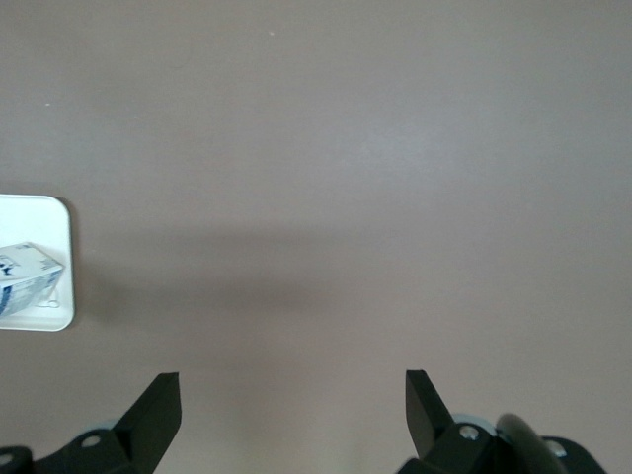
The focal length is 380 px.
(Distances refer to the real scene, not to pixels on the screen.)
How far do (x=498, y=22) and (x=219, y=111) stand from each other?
1.370ft

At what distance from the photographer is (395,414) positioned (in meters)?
0.621

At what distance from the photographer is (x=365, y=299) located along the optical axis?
597mm

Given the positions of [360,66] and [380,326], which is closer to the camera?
[360,66]

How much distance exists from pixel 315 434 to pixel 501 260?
0.412 m

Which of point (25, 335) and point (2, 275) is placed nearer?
point (2, 275)

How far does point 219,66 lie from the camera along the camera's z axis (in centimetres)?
56.0

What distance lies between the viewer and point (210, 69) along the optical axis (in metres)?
0.562

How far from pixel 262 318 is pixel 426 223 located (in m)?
0.295

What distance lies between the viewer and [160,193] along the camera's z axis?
591mm

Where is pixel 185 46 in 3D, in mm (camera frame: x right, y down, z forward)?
(-197, -283, 559)

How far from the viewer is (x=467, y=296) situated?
1.927 feet

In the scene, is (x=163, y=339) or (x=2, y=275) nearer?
(x=2, y=275)

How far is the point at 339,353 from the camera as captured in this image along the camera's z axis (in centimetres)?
61.1

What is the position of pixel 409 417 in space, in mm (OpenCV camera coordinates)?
(34, 67, 143)

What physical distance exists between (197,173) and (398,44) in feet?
1.146

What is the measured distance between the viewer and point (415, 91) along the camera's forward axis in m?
0.551
